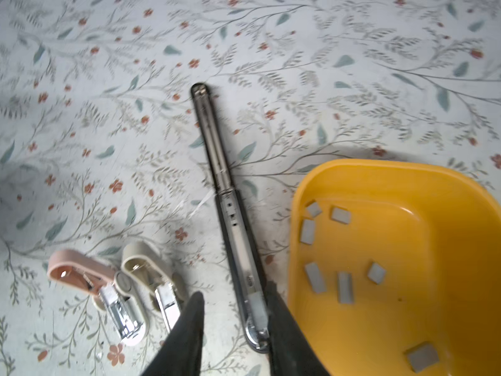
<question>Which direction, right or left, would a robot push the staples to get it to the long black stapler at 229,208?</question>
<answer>left</answer>
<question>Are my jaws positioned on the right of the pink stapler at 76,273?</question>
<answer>yes</answer>
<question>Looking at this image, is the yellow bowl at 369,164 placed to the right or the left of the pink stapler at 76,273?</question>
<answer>right</answer>
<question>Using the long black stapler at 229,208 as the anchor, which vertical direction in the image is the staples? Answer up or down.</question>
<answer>down</answer>
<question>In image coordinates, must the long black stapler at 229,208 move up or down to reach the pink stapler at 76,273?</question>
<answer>down</answer>
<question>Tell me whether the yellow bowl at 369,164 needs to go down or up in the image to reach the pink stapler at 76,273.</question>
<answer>down</answer>
